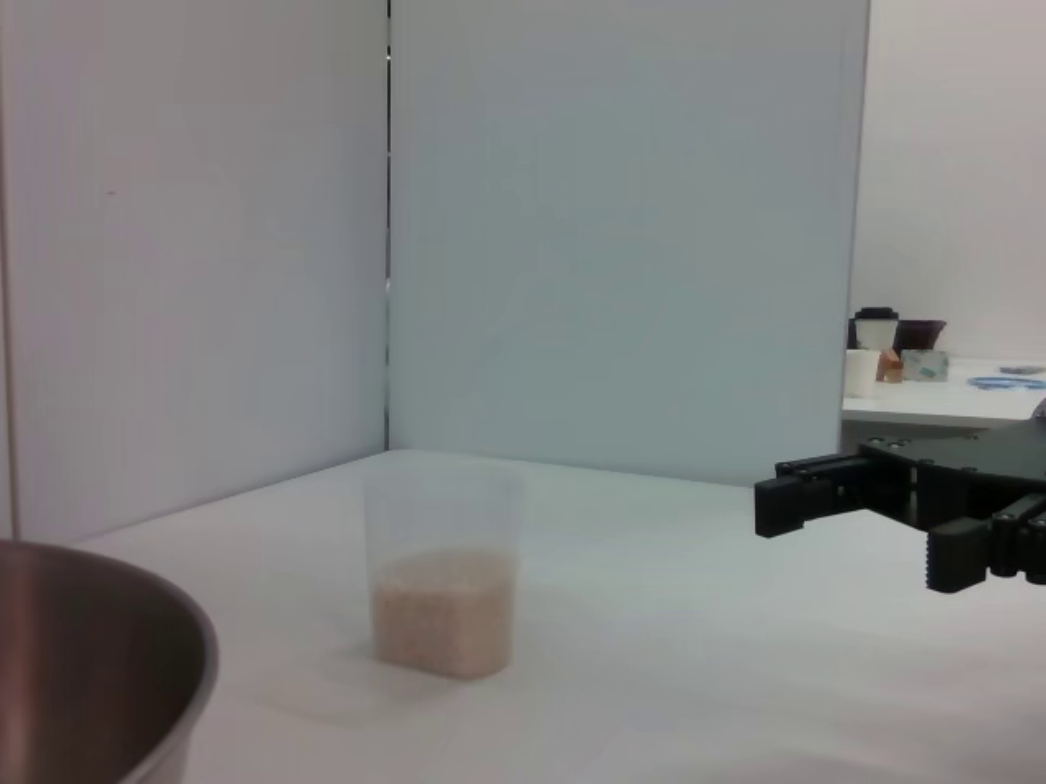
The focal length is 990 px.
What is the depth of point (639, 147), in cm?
79.2
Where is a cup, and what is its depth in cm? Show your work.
Position in the image: (445, 513)
Opposite edges: (367, 560), (517, 571)
Apparent size = √((517 - 367)² + (571 - 560)²) = 150 px
Actual size ≈ 6.4 cm
Depth = focal length · actual size / apparent size = 990 · 6.4 / 150 = 42.2 cm
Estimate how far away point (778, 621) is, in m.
0.482
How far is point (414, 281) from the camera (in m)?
0.883
